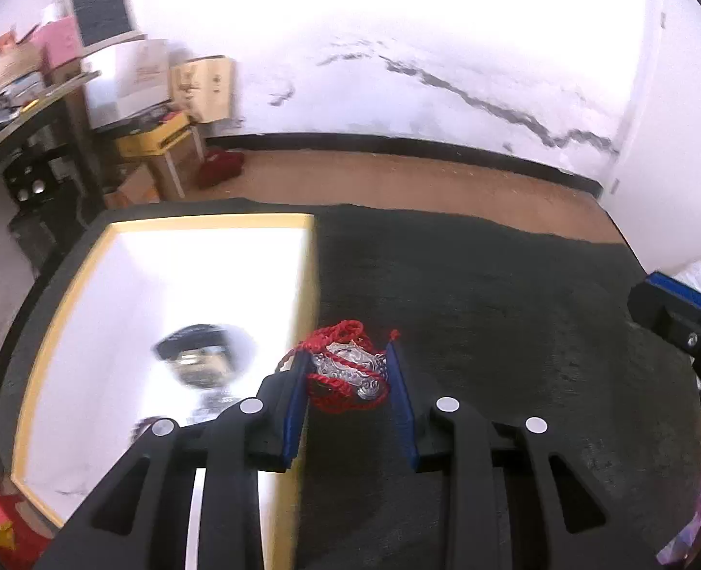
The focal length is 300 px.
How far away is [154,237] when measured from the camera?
0.27 metres

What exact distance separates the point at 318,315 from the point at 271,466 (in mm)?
256

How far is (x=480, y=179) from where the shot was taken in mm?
1374

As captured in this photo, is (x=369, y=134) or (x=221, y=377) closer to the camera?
(x=221, y=377)

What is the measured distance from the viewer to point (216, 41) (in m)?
0.99

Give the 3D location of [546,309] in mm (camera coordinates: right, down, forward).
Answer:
(258, 34, 329)

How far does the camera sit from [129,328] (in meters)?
0.29

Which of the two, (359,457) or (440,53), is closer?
(359,457)

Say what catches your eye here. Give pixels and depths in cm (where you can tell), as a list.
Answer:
- single yellow box [67, 310]
- dark mat [514, 324]: 31.6 cm

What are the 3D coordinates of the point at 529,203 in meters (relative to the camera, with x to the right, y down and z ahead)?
(0.912, -0.402, 1.270)

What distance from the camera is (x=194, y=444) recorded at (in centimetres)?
6.5

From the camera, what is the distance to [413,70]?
1119 mm

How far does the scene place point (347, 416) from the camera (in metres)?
0.25

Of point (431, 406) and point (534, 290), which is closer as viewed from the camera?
point (431, 406)

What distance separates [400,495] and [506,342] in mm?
200

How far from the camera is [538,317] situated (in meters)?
0.32

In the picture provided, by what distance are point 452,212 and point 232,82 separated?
4.191 feet

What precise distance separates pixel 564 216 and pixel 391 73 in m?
1.14
